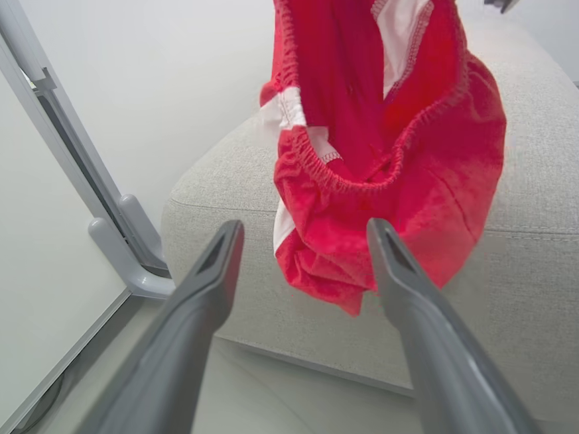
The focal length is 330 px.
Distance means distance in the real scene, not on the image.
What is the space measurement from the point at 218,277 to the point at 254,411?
0.52 m

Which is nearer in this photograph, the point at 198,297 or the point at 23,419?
the point at 198,297

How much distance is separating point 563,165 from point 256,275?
31.3 cm

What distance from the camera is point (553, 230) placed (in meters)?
0.23

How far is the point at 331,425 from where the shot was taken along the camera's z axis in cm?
47.1

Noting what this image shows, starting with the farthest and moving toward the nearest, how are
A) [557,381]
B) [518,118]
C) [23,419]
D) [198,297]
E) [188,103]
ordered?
[188,103] > [23,419] > [518,118] > [557,381] > [198,297]

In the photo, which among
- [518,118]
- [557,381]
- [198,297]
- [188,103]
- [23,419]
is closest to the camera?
[198,297]

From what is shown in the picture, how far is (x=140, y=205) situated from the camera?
71.7 centimetres

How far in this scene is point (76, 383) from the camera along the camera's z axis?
636 millimetres

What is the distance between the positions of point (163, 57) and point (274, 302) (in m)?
0.64

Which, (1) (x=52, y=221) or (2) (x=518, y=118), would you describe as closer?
(2) (x=518, y=118)

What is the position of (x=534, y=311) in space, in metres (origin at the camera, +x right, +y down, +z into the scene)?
(0.193, 0.075, 0.240)

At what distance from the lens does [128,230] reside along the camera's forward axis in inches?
27.57

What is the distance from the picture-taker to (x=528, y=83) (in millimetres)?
393

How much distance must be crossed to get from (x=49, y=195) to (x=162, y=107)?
0.31m

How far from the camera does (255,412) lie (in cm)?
51.3

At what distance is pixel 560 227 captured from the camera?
23.0 cm

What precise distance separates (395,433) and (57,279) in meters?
0.59

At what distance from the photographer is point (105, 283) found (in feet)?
2.16

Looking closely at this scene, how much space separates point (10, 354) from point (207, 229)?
1.335 ft

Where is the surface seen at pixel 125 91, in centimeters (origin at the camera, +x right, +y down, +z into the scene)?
(-32.7, -25.3, 66.2)

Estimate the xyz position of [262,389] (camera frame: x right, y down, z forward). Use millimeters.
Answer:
(-43, 281, 541)

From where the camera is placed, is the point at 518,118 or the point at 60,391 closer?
the point at 518,118
